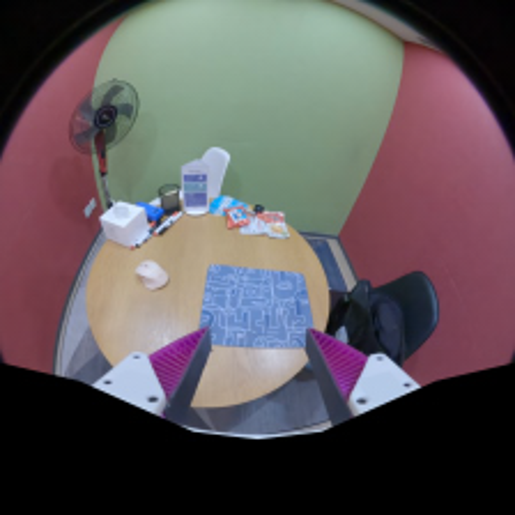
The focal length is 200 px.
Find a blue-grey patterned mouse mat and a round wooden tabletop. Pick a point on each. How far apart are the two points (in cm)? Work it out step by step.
Blue-grey patterned mouse mat: pixel (254, 302), depth ≈ 53.9 cm
Round wooden tabletop: pixel (139, 323), depth ≈ 42.5 cm
Gap in the image plane ≈ 29.4 cm
Depth gap = 53.9 - 42.5 = 11.4 cm
Distance = √(gap in the image plane² + depth gap²) = √(29.4² + 11.4²) = 31.5 cm
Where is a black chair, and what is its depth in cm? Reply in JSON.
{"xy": [419, 309], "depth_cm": 61.3}
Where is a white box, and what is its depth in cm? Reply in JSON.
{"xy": [120, 221], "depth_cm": 52.8}
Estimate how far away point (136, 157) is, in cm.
119.4
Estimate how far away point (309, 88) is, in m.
0.965
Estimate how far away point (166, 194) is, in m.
0.677
